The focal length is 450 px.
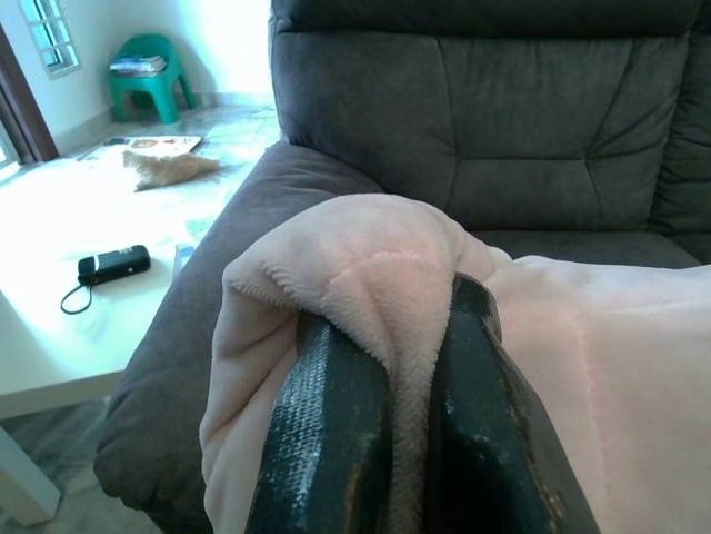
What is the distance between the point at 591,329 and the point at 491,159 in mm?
686

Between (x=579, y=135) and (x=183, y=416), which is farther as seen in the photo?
(x=579, y=135)

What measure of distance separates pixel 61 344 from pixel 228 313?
2.432 feet

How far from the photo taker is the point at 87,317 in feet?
2.441

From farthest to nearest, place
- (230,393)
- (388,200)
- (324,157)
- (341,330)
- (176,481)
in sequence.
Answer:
1. (324,157)
2. (176,481)
3. (230,393)
4. (388,200)
5. (341,330)

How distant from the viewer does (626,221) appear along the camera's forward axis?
0.797 metres

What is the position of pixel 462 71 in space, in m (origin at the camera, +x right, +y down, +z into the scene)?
(0.164, -0.302, 0.702)

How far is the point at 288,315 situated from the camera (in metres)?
0.094

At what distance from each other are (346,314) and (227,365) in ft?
0.194

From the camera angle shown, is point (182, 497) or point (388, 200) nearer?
point (388, 200)

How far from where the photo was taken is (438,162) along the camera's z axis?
732mm

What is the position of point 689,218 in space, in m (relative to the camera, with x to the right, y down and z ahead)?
(0.600, -0.081, 0.804)

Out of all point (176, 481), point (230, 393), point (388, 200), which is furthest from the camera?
point (176, 481)

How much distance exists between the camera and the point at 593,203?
2.538 ft

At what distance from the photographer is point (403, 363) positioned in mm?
60

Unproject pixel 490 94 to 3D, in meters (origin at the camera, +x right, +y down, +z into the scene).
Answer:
(0.209, -0.269, 0.707)

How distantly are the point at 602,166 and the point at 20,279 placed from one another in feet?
3.529

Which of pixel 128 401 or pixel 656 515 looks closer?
pixel 656 515

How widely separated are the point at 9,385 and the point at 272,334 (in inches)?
28.53

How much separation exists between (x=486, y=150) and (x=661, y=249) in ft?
1.145

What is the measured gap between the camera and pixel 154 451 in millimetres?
315

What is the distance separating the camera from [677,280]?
116mm

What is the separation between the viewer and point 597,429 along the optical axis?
0.085 m
